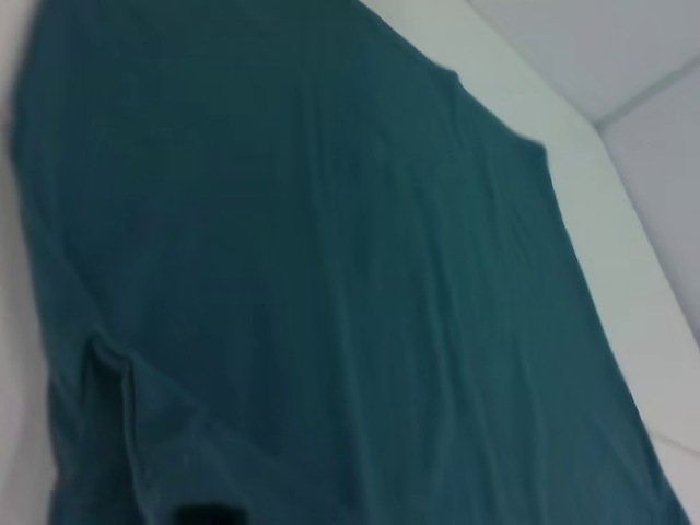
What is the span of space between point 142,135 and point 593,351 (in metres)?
0.41

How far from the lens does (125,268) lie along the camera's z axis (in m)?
0.26

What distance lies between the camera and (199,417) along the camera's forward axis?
0.25 m

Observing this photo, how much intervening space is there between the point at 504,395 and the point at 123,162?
265mm

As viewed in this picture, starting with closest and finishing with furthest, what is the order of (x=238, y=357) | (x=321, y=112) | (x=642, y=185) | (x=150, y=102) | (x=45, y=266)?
(x=45, y=266), (x=238, y=357), (x=150, y=102), (x=321, y=112), (x=642, y=185)

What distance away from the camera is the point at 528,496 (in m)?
0.38

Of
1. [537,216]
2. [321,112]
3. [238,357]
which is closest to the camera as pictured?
[238,357]

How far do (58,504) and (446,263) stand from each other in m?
0.31

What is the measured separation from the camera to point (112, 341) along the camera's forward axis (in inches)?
9.24

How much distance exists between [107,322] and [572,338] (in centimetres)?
40.6

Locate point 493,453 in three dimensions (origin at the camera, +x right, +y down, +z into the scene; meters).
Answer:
(0.084, 0.104, 0.374)

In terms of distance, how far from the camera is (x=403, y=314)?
38.1 cm

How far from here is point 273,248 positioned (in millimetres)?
328

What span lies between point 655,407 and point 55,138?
0.55m

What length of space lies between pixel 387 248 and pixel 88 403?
0.23m

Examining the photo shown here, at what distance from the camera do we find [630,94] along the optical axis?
0.99 metres

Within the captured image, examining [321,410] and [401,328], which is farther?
[401,328]

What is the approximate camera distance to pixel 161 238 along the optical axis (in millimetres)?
278

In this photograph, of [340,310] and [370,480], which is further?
[340,310]

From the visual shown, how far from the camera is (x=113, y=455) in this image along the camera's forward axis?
214 mm

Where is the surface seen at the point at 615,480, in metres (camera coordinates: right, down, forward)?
(0.188, 0.148, 0.464)

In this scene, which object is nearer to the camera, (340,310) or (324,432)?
(324,432)

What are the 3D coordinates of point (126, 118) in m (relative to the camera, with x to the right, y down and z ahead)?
(-0.096, -0.066, 0.299)
